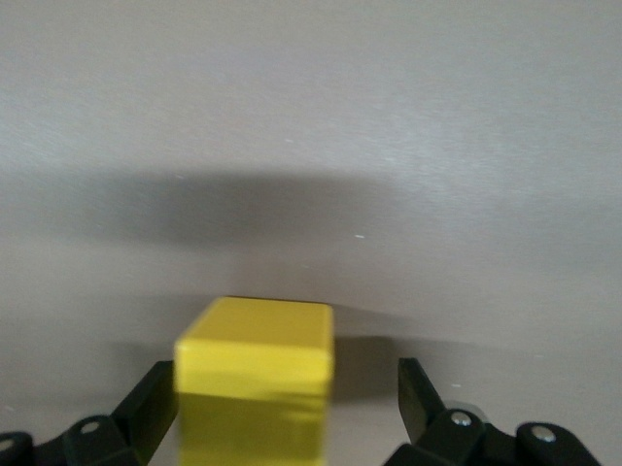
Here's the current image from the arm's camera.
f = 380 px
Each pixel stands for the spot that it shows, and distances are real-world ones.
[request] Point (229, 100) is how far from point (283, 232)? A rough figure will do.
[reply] 0.06m
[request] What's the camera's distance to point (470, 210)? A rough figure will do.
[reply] 0.16m
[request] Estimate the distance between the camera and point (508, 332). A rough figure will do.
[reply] 0.16m
